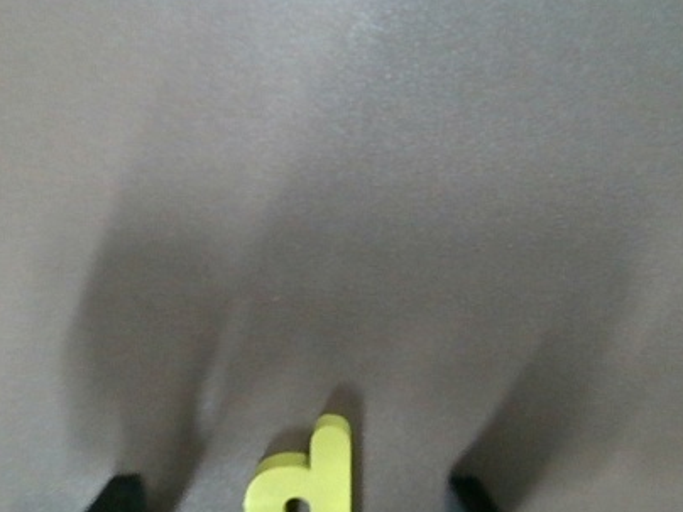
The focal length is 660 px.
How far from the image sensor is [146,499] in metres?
0.149

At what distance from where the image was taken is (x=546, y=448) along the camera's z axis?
0.145m

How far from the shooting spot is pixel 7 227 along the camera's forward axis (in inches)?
5.53

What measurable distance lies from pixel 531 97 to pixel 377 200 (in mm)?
38

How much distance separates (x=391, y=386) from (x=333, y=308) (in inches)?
0.85

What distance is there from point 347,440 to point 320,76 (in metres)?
0.076

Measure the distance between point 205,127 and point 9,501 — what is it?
9.8 cm

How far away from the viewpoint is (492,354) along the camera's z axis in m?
0.142

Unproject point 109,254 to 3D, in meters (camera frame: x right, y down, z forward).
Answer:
(-0.050, 0.000, 0.141)

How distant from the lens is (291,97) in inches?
5.30

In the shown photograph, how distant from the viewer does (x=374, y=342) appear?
0.466ft

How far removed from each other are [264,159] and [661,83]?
0.083 meters

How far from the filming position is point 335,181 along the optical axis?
13.7 centimetres

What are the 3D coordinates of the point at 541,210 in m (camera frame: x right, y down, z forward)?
(0.042, -0.010, 0.137)

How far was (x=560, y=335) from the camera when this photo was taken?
5.54 inches

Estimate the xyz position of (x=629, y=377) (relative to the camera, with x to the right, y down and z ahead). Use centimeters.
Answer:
(6.3, 2.7, 14.2)

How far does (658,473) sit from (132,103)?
0.459ft

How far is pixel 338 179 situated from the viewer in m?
0.137
